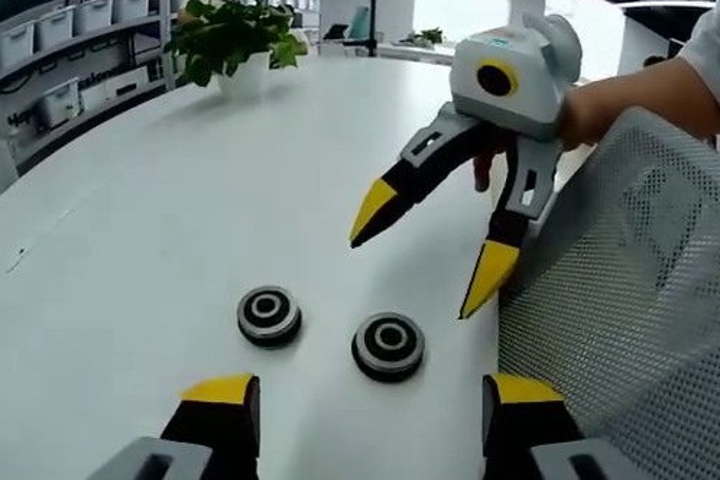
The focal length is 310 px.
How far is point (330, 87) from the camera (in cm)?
78.2
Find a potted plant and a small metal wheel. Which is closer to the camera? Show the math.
Potted plant: at (234, 39), depth ≈ 54.2 cm
Small metal wheel: at (388, 343), depth ≈ 17.5 cm
Compare the depths: 17.5 < 54.2
Closer to the camera: small metal wheel
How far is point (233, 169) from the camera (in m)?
0.370
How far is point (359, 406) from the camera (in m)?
0.158
